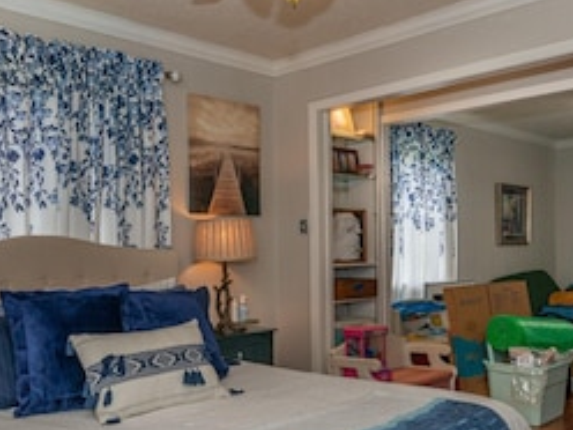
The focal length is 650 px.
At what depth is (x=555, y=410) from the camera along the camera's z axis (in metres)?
4.76

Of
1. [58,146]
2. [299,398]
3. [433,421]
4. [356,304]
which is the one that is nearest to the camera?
[433,421]

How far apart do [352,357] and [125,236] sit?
1905 mm

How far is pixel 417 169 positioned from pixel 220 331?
3062mm

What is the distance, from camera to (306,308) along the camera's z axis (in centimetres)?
449

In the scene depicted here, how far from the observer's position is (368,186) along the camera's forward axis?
18.4ft

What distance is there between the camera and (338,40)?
4302 millimetres

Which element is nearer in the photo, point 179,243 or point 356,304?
point 179,243

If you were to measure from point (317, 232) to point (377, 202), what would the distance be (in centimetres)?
127

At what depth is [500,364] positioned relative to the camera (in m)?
4.78

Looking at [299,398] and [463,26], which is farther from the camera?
[463,26]

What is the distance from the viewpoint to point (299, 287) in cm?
455

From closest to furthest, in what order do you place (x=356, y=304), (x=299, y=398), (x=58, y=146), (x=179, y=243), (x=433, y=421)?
(x=433, y=421), (x=299, y=398), (x=58, y=146), (x=179, y=243), (x=356, y=304)

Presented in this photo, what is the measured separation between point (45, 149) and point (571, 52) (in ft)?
8.77

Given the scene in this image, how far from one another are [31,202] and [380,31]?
227 cm

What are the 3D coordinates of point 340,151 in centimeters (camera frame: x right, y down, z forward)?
(42, -48, 539)

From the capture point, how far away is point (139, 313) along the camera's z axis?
2.66m

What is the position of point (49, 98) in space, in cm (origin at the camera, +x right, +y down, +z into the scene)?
(-124, -59, 342)

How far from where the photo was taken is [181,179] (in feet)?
13.4

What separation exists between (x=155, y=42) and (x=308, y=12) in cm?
93

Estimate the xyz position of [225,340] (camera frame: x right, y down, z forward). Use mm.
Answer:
(-356, 727, 3635)

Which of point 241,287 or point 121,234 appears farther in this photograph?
point 241,287

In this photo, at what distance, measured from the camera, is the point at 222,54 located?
4.37 meters
